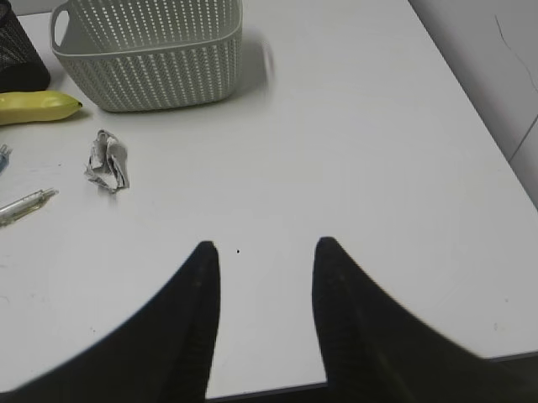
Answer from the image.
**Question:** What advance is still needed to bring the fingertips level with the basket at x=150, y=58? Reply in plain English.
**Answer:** The forward offset of the basket at x=150, y=58 from the gripper's fingertips along the gripper's axis is 0.342 m.

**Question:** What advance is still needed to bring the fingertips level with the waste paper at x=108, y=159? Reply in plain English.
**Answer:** The forward offset of the waste paper at x=108, y=159 from the gripper's fingertips along the gripper's axis is 0.309 m.

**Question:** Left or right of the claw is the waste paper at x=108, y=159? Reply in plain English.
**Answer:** Relative to the end effector, the waste paper at x=108, y=159 falls on the left.

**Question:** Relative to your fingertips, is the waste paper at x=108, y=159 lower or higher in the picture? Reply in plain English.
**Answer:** In the picture, the waste paper at x=108, y=159 appears higher than the fingertips.

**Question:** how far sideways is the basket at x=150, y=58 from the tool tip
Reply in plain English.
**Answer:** Relative to the jaws, the side-to-side position of the basket at x=150, y=58 is 0.111 m to the left.

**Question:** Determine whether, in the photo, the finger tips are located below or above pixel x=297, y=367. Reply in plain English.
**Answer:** The finger tips appear above pixel x=297, y=367 in the photo.

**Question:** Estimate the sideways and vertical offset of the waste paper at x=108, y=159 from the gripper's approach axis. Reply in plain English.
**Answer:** The in-plane displacement from the gripper axis to the waste paper at x=108, y=159 amounts to 0.160 m to the left and 0.079 m down.

